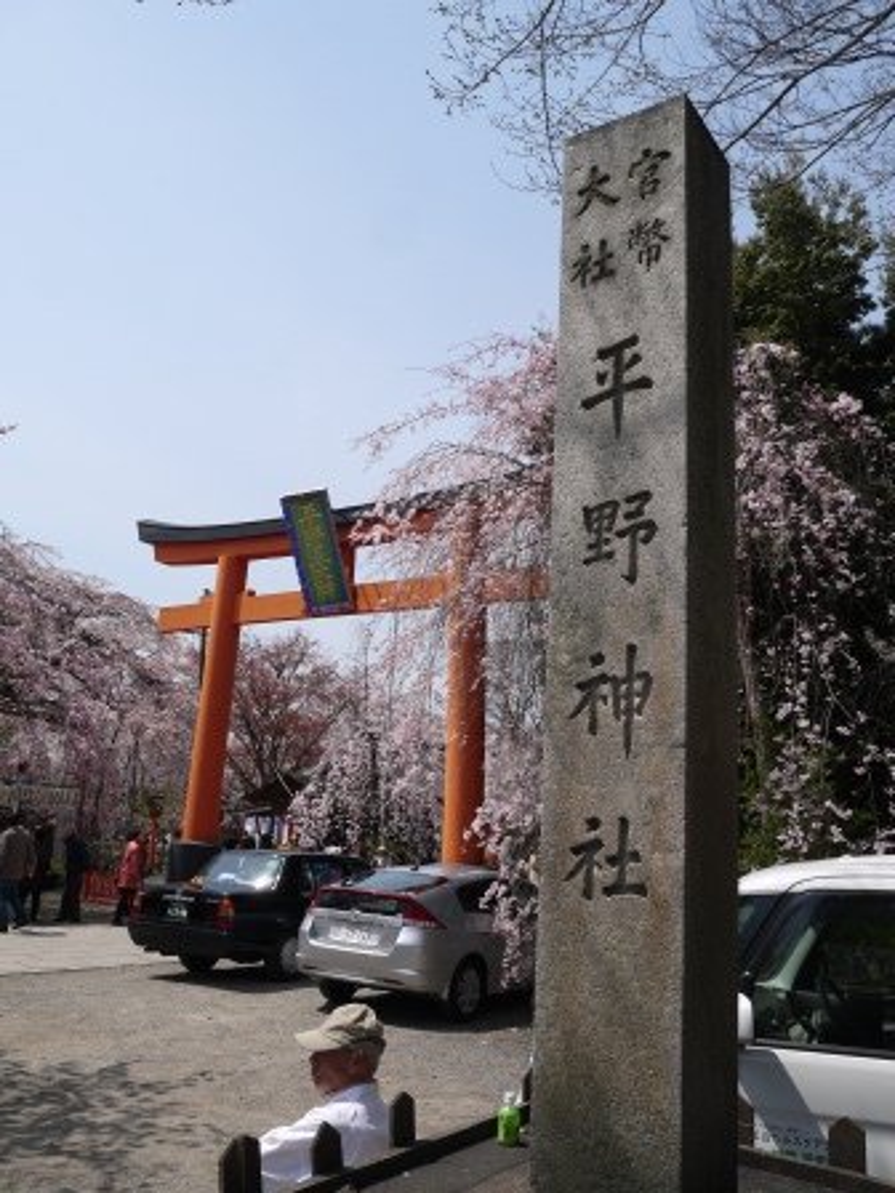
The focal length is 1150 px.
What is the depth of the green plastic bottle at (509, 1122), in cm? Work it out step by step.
Edges: (510, 1091), (509, 1146)
Real size ~ 18.6 cm
Size in pixels = sqrt((510 - 509)**2 + (1146 - 1091)**2) = 55 px
Depth = focal length * real size / size in pixels = 1150 * 18.6 / 55 = 388.9 cm
